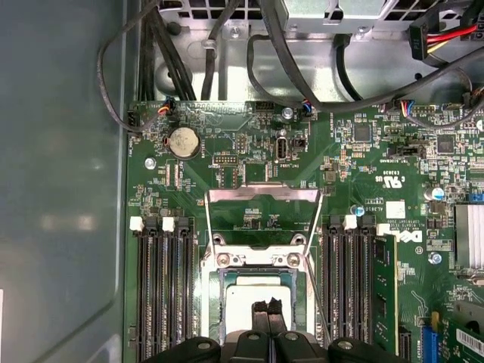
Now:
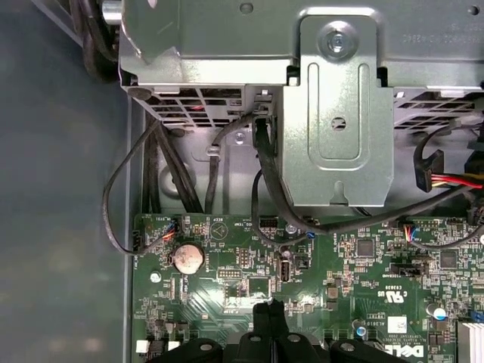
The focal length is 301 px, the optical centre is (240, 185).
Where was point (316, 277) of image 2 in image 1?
[313, 162]
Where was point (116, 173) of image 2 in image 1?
[112, 39]
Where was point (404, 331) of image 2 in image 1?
[403, 216]
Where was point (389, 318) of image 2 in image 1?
[388, 203]
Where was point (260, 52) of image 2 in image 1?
out of view
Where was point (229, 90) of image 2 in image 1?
out of view
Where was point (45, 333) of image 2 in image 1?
[36, 138]
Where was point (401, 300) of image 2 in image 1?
[399, 185]
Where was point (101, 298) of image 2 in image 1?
[94, 160]
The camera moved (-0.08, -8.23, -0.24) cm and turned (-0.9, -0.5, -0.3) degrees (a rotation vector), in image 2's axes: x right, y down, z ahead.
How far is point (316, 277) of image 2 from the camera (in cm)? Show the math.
In image 1: (313, 162)
Lens distortion: small
Corrected for the turn = (313, 162) rotated by (0.9, 0.5, 0.3) degrees = (316, 158)
Shift in y = 158 − 277 = -119 px
Pixels from centre = 158 − 185 = -27 px
Depth = (focal length × move down − pixels from centre × move ahead) ÷ shift = (301 × (-8.23) − (-27) × (-0.24)) ÷ (-119) = (-2477.23 − 6.48) ÷ (-119) = -2483.71 ÷ (-119) = 20.9 cm
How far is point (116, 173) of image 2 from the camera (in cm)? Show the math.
In image 1: (112, 39)
Lens distortion: small
Corrected for the turn = (112, 39) rotated by (0.9, 0.5, 0.3) degrees = (115, 33)
Shift in y = 33 − 173 = -140 px
Pixels from centre = 33 − 185 = -152 px
Depth = (focal length × move down − pixels from centre × move ahead) ÷ shift = (301 × (-8.23) − (-152) × (-0.24)) ÷ (-140) = (-2477.23 − 36.48) ÷ (-140) = -2513.71 ÷ (-140) = 18.0 cm
